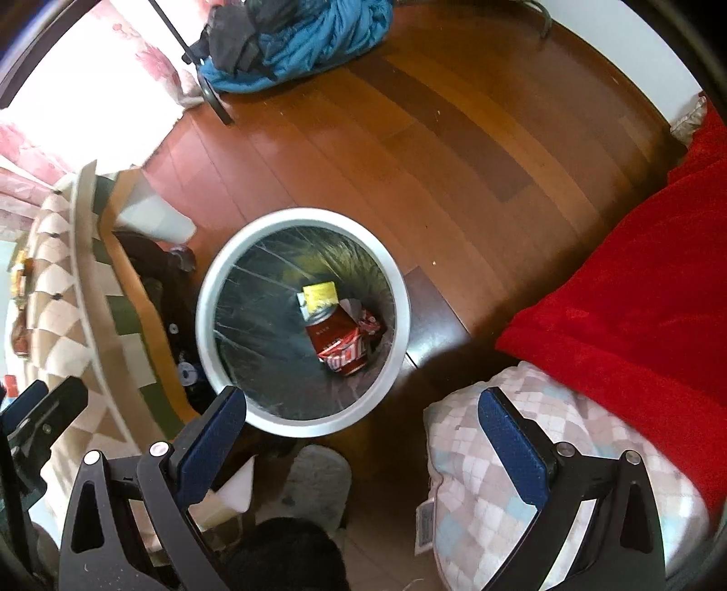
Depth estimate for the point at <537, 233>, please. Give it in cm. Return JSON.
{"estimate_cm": 50.6}
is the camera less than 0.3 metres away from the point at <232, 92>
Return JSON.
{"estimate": false}
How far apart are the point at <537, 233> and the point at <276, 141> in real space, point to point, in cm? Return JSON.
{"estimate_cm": 67.2}
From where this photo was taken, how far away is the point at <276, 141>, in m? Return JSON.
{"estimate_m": 0.618}
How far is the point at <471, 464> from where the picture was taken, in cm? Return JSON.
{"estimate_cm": 18.4}
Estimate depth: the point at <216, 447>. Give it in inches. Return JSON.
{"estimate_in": 3.1}
